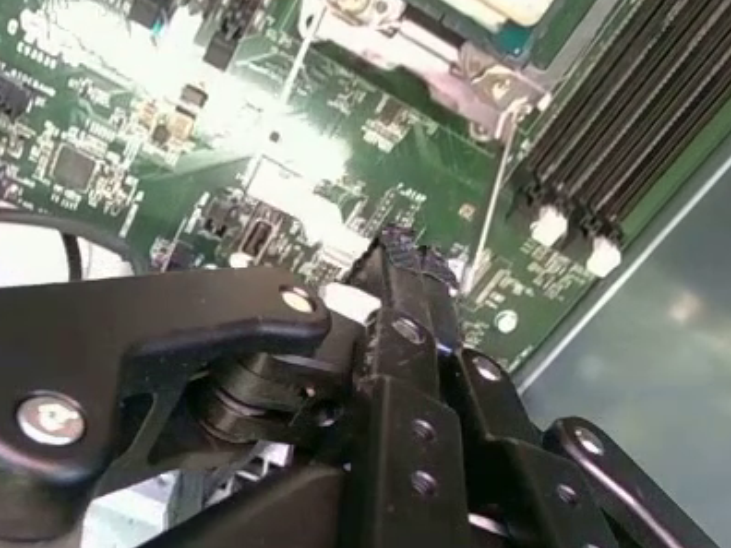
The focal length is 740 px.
| further back: the spot at (52, 395) or the cpu cover at (412, 48) | the cpu cover at (412, 48) |
| the spot at (244, 248) distance to camera | 224 millimetres |
| sensor-to-spot at (488, 270) distance | 242 millimetres |
| the spot at (586, 465) depth value | 111 millimetres |
